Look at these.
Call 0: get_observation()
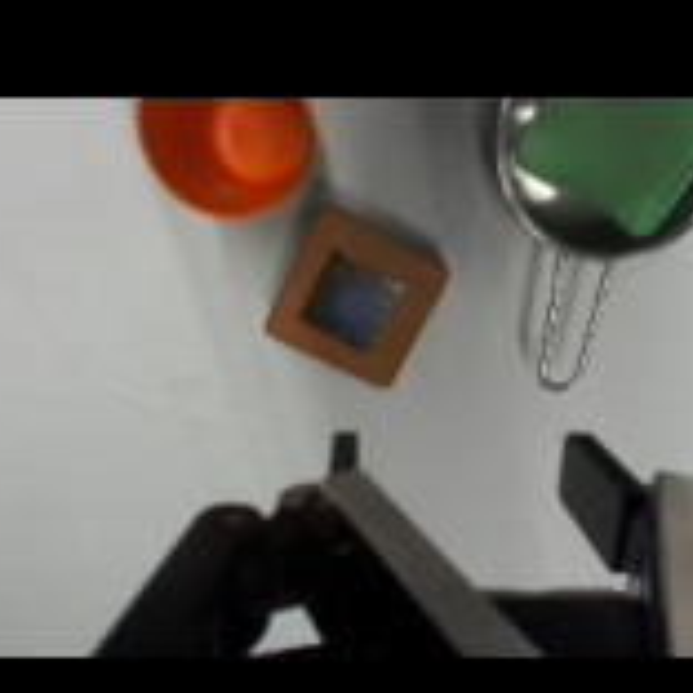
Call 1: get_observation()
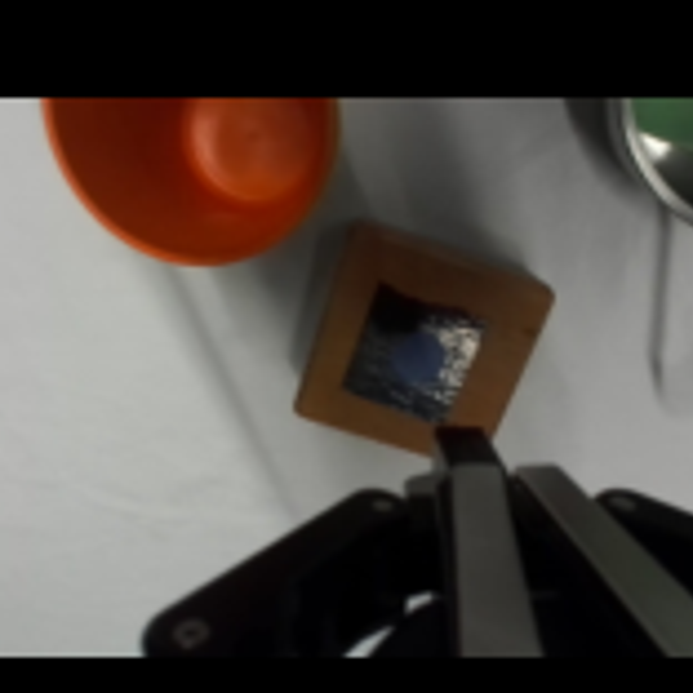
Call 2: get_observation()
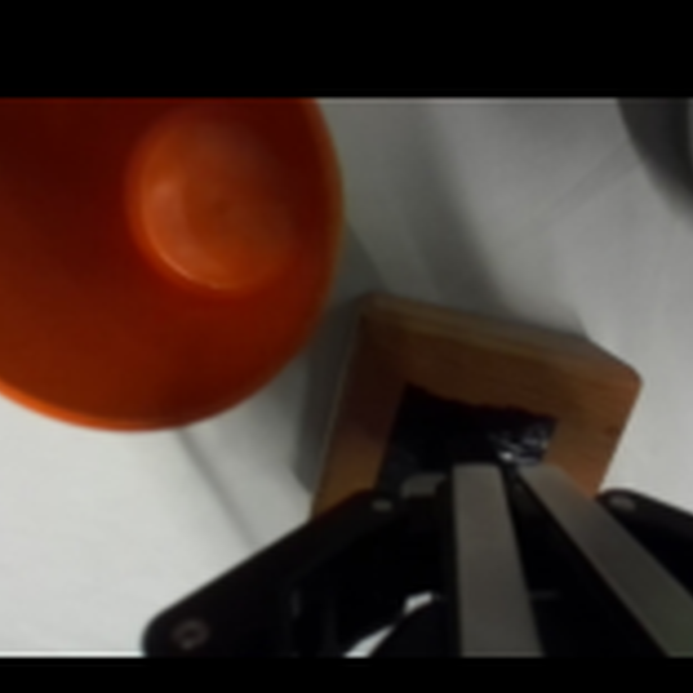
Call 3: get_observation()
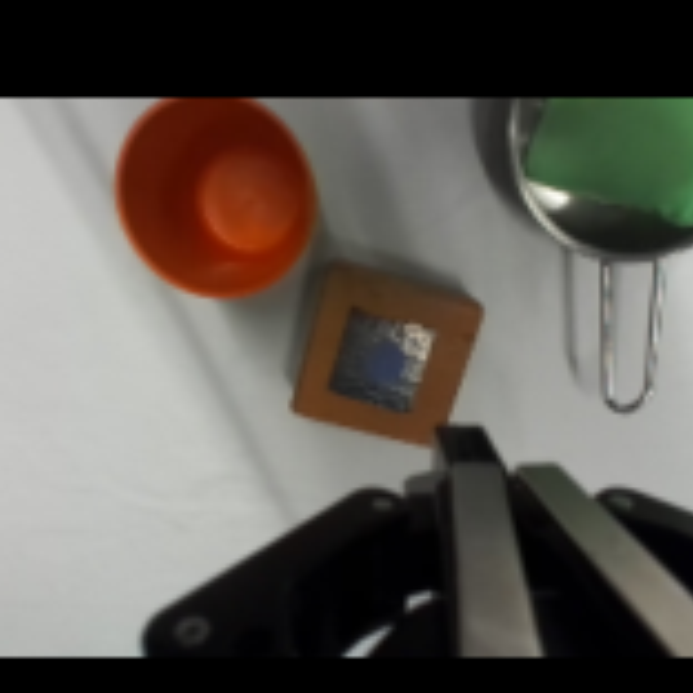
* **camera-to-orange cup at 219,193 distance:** 308 mm
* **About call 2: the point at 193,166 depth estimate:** 177 mm
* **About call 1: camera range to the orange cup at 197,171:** 238 mm
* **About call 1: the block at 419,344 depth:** 231 mm
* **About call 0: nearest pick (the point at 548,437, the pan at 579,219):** the pan at 579,219
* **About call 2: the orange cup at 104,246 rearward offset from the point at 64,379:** 48 mm
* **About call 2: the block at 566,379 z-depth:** 163 mm
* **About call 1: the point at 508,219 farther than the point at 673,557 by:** 156 mm
